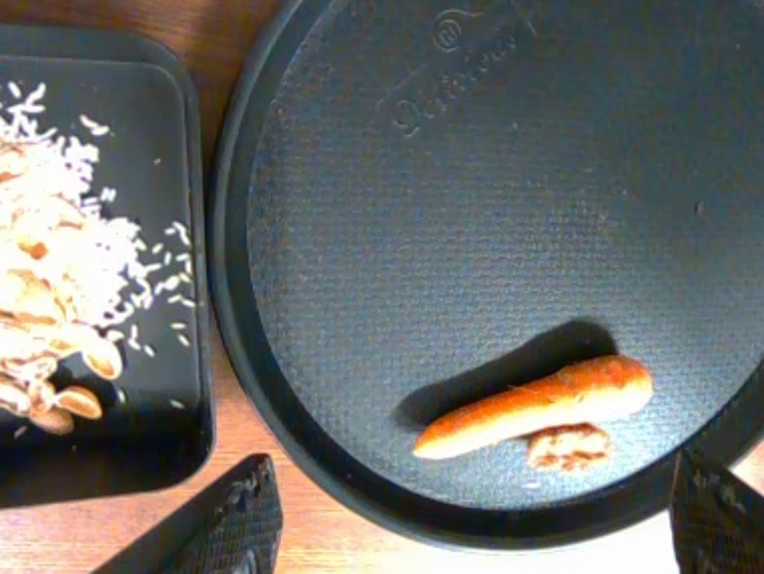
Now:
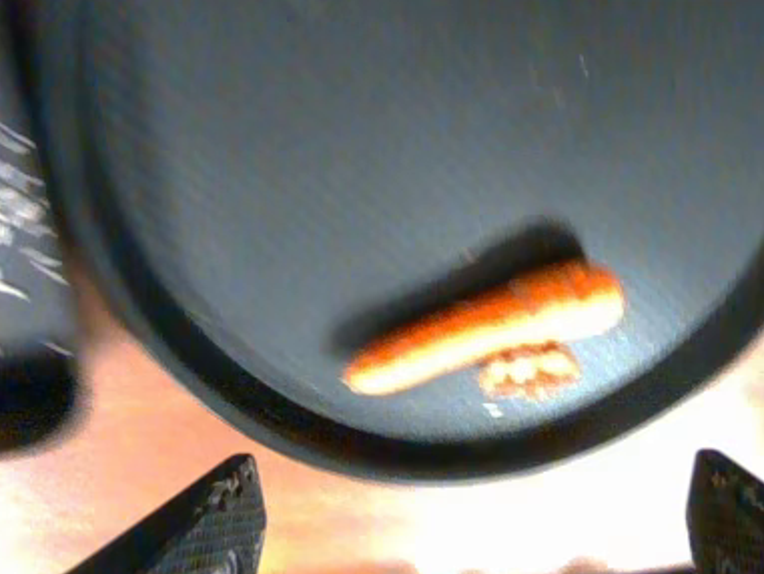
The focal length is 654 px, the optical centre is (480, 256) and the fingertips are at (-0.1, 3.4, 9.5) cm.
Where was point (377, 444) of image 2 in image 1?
[428, 508]
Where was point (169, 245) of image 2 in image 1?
[285, 326]
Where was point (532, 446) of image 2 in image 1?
[563, 519]
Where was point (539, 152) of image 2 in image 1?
[587, 265]
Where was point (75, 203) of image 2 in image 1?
[220, 281]
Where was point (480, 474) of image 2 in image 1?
[514, 544]
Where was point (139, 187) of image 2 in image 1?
[270, 278]
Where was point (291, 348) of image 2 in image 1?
[369, 418]
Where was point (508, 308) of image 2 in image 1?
[555, 392]
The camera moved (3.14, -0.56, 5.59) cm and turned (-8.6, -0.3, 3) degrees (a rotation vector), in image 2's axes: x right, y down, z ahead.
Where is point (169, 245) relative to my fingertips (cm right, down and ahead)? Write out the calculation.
Match in image 1: (285, 326)
Lens distortion: small
Without the rotation = (285, 326) rotated by (8.6, 0.3, -3) degrees = (291, 238)
Shift in x = 291 − 169 = 122 px
Pixels from centre = 291 − 480 = -189 px
Depth = (focal length × move right − pixels from centre × move ahead) / shift = (654 × 3.14 − (-189) × 5.59) / 122 = (2053.56 − (-1056.51)) / 122 = 3110.07 / 122 = 25.5 cm
Right of the camera = (x − centre x) × depth / focal length = (169 − 480) × 25.5 / 654 = -12.1 cm
Down from the camera = (y − centre y) × depth / focal length = (245 − 256) × 25.5 / 654 = -0.4 cm
Offset = (right, down, depth) − fingertips = (-12.1, -0.4, 25.5) − (-0.1, 3.4, 9.5) = (-12.0, -3.8, 16.0) cm
Between the fingers? no
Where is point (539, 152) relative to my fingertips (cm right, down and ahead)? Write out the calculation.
Match in image 1: (587, 265)
Lens distortion: small
Without the rotation = (587, 265) rotated by (8.6, 0.3, -3) degrees = (589, 160)
Shift in x = 589 − 539 = 50 px
Pixels from centre = 589 − 480 = 109 px
Depth = (focal length × move right − pixels from centre × move ahead) / shift = (654 × 3.14 − 109 × 5.59) / 50 = (2053.56 − 609.31) / 50 = 1444.25 / 50 = 28.9 cm
Right of the camera = (x − centre x) × depth / focal length = (539 − 480) × 28.9 / 654 = 2.6 cm
Down from the camera = (y − centre y) × depth / focal length = (152 − 256) × 28.9 / 654 = -4.6 cm
Offset = (right, down, depth) − fingertips = (2.6, -4.6, 28.9) − (-0.1, 3.4, 9.5) = (2.7, -8.0, 19.4) cm
Between the fingers? no
